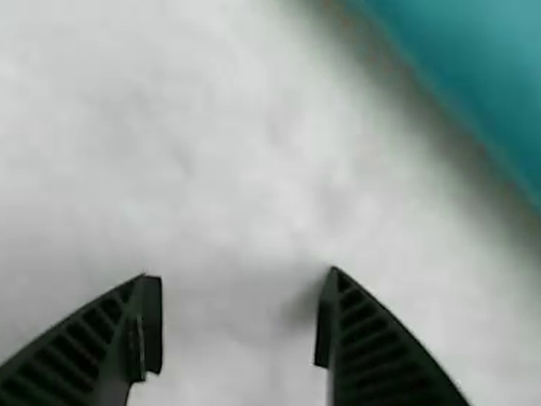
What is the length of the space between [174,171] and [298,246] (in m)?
0.04

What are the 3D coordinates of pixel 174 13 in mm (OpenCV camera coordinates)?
(-22, -43, 149)

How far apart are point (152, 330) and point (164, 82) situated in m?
0.06

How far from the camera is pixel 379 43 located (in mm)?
154

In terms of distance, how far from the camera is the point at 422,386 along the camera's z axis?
0.10 metres

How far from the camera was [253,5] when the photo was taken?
15.0 cm

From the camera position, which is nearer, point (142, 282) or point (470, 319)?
point (142, 282)

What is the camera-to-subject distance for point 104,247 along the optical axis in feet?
0.53

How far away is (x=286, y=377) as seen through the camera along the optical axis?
172mm

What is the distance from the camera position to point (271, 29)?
0.496ft

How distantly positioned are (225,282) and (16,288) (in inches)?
2.10

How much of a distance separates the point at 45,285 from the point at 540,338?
4.88 inches

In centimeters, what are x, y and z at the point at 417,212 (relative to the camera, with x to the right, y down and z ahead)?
(3.5, 0.2, 16.3)

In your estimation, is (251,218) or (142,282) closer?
(142,282)

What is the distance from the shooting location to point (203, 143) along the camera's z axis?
156 millimetres

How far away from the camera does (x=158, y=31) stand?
150 mm

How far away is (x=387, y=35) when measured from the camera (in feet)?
0.49

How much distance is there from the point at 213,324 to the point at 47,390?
7.3 centimetres

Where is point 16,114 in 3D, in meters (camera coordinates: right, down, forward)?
(-0.060, -0.021, 0.152)

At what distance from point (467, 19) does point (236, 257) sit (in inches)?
2.92
